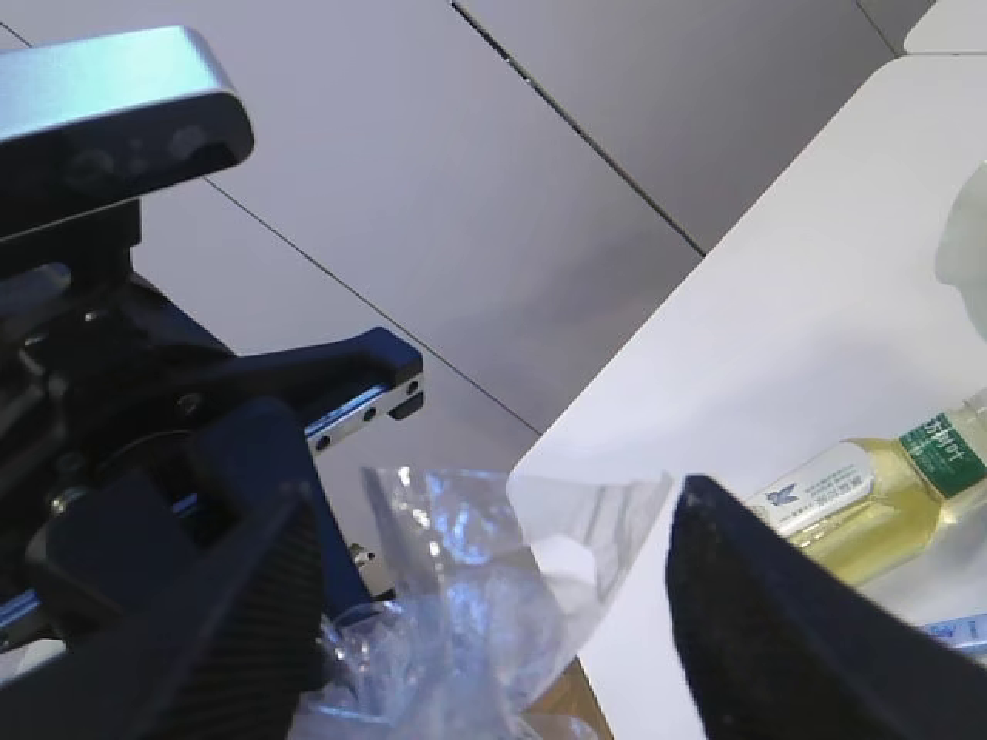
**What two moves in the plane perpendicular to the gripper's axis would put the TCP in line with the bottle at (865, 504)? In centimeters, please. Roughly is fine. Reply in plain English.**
The gripper should go 22 cm to the right and 20 cm down.

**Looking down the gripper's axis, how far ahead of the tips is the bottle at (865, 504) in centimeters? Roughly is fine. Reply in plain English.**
Still 26 cm.

